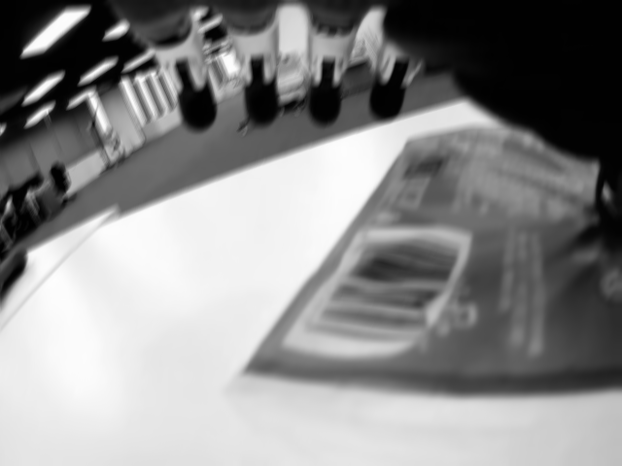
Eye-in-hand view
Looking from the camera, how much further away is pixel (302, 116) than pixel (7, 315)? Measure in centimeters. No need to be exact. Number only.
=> 332
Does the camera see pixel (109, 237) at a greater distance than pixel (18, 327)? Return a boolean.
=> true
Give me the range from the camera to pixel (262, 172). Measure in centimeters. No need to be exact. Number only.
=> 45
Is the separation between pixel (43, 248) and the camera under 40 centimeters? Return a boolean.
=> false
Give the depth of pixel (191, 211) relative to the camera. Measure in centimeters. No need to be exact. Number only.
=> 42
